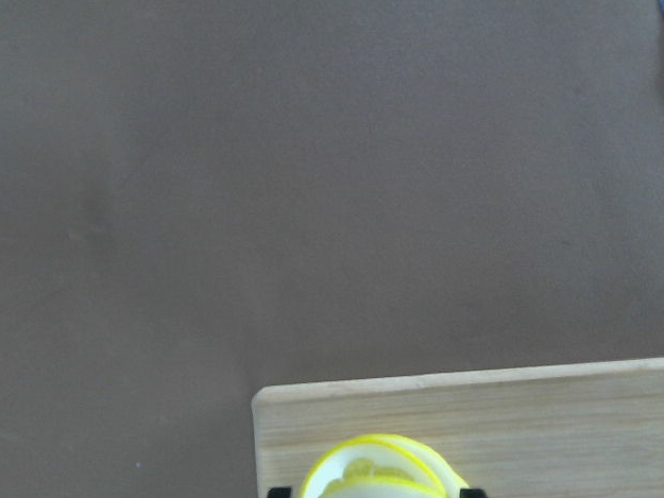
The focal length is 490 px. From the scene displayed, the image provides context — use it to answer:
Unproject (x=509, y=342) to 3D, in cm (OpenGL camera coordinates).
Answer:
(7.2, -3.8, -19.8)

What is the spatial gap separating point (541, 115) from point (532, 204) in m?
0.038

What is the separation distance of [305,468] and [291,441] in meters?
0.011

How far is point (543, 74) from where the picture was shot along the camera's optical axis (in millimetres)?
206

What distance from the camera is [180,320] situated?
212 mm

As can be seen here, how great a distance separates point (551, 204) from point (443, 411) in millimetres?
95

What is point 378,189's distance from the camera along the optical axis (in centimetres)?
20.8

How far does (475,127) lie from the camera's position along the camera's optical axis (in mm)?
207

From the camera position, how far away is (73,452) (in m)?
0.212

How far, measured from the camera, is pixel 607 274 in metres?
0.197

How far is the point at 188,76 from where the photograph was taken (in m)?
0.220

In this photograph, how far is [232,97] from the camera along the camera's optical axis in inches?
8.55

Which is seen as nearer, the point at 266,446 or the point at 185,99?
the point at 266,446

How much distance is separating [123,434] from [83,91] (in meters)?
0.153

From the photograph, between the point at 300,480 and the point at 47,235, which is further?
the point at 47,235

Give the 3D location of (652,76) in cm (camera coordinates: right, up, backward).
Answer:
(13.3, 7.1, -20.1)

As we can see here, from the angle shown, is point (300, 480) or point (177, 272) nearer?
point (300, 480)

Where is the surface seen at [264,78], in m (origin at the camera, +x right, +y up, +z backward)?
(-0.030, 0.075, -0.217)

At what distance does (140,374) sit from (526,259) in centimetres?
16.9

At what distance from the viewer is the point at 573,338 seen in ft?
0.644

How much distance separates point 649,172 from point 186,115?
0.647 ft
